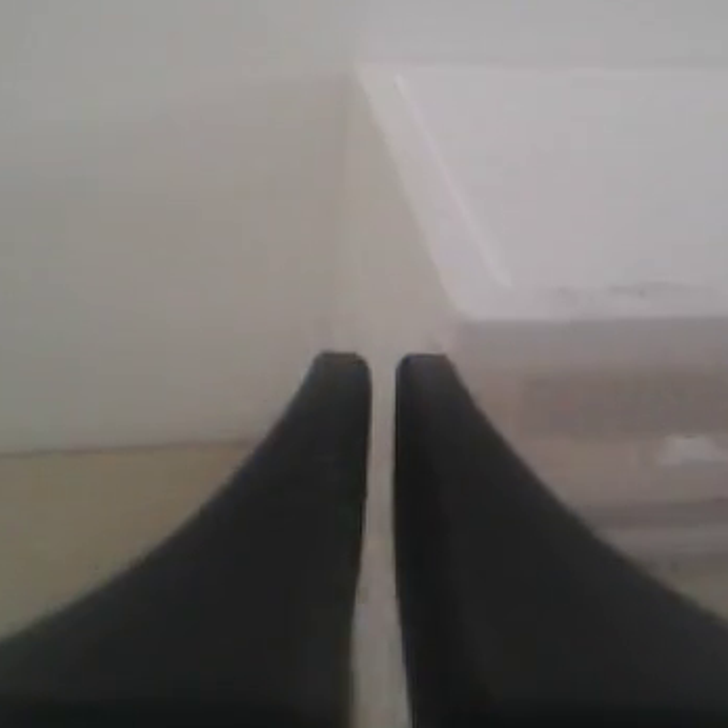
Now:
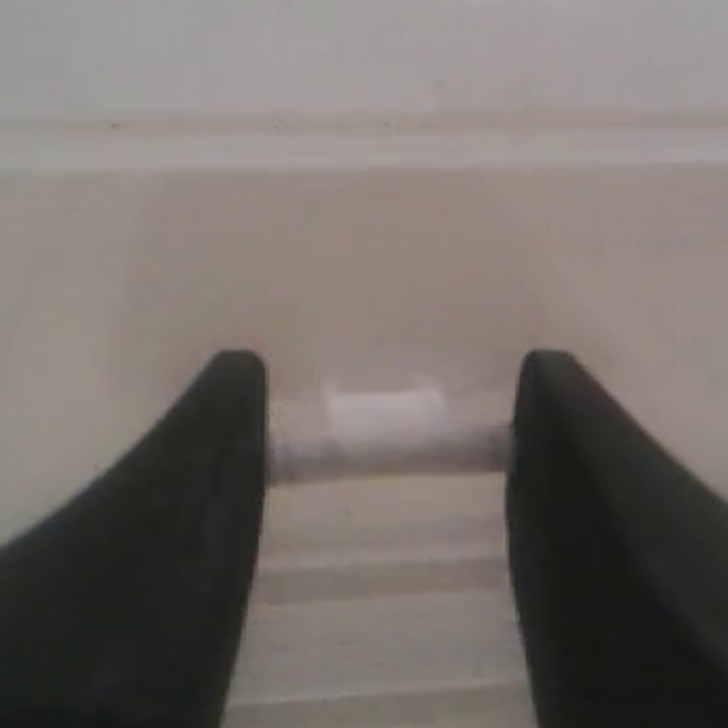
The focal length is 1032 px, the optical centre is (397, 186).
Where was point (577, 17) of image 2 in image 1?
out of view
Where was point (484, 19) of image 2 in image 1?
out of view
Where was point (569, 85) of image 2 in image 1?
out of view
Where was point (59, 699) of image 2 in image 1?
on the gripper
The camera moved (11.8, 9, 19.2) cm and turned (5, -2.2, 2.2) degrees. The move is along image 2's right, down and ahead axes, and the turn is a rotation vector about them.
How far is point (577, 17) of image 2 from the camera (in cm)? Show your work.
In image 1: out of view, so can't triangulate
Depth ≈ 12.0 cm
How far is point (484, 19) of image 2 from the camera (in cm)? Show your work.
In image 1: out of view, so can't triangulate
Depth ≈ 11.8 cm
